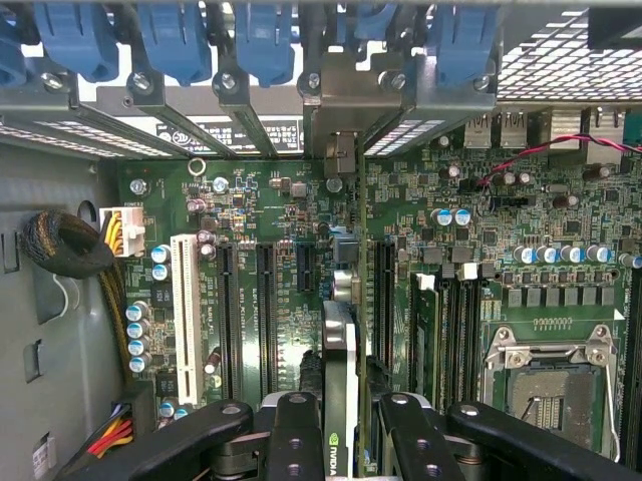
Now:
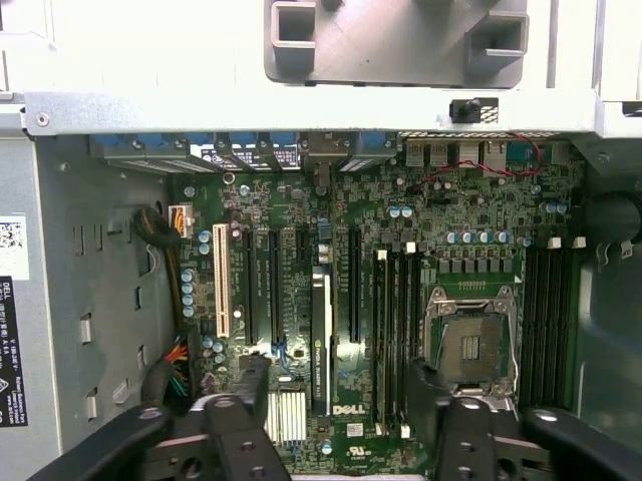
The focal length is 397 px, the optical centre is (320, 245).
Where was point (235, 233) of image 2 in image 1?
[205, 249]
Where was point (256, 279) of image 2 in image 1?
[238, 315]
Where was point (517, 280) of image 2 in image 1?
[617, 315]
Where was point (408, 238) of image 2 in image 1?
[463, 257]
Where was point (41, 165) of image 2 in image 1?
out of view
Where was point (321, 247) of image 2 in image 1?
[339, 274]
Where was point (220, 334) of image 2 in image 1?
[183, 399]
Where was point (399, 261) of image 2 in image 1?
[451, 290]
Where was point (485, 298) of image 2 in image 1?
[571, 342]
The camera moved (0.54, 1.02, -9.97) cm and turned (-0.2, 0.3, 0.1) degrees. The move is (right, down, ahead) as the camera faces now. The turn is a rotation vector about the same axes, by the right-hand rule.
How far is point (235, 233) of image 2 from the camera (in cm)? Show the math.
In image 1: (205, 249)
Lens distortion: small
With the camera's turn undone = (205, 249) rotated by (0.2, -0.3, -0.1) degrees = (203, 248)
Parallax in x = 203 - 235 = -32 px
Pixels from centre = 203 - 320 = -117 px
Depth = (focal length × move right - pixels from centre × move ahead) / parallax = (397 × 0.54 - (-117) × (-9.97)) / (-32) = (214.38 - 1166.49) / (-32) = -952.11 / (-32) = 29.8 cm
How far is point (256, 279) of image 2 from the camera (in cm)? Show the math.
In image 1: (238, 315)
Lens distortion: small
With the camera's turn undone = (238, 315) rotated by (0.2, -0.3, -0.1) degrees = (236, 314)
Parallax in y = 314 - 279 = 35 px
Pixels from centre = 314 - 245 = 69 px
Depth = (focal length × move down - pixels from centre × move ahead) / parallax = (397 × 1.02 - 69 × (-9.97)) / 35 = (404.94 - (-687.93)) / 35 = 1092.87 / 35 = 31.2 cm
